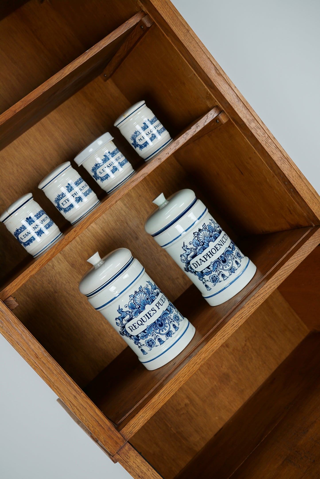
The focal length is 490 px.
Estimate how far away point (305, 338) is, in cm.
115.0
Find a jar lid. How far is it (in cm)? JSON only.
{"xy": [105, 270], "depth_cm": 82.3}
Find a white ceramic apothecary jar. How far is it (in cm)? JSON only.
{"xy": [136, 308], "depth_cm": 82.6}
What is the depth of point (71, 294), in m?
0.975
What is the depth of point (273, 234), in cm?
98.2
